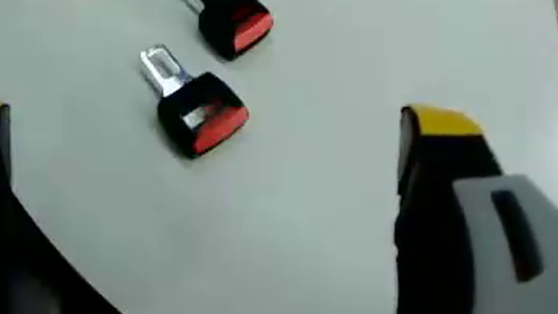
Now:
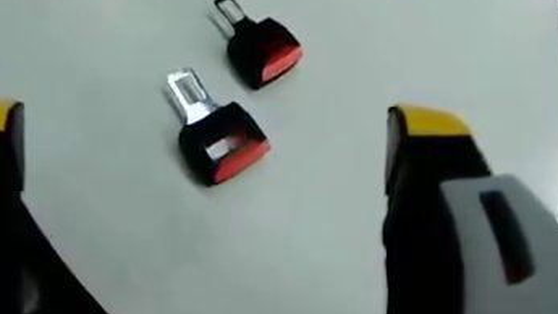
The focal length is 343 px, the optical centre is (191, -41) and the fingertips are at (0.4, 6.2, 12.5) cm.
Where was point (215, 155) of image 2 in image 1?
[193, 124]
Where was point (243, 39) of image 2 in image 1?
[212, 12]
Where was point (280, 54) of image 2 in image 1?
[251, 23]
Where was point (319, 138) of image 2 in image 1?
[300, 103]
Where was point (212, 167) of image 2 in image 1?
[191, 137]
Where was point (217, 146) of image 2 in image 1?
[193, 114]
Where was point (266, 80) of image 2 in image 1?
[239, 49]
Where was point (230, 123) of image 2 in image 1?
[206, 93]
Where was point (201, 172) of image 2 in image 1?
[181, 143]
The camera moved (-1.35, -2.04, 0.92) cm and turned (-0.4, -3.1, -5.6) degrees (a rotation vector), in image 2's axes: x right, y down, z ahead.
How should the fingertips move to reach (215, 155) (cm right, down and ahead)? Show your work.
Same point in image 1: (193, 124)
Lens distortion: too large to triangulate
Depth by eye: about 18.8 cm
Right of the camera: about 1.5 cm
Down from the camera: about 12.3 cm
From the fingertips = (right, down, depth) - fingertips = (1.5, 12.3, 18.8) - (0.4, 6.2, 12.5) = (1.1, 6.1, 6.3) cm
Is that point where the fingertips would close? no
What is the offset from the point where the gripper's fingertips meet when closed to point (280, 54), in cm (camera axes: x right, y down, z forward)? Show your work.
Same point in image 1: (251, 23)
Lens distortion: too large to triangulate
Depth by eye: about 25.4 cm
Right of the camera: about 7.0 cm
Down from the camera: about 7.4 cm
From the fingertips = (right, down, depth) - fingertips = (7.0, 7.4, 25.4) - (0.4, 6.2, 12.5) = (6.6, 1.2, 12.9) cm
Is that point where the fingertips would close? no
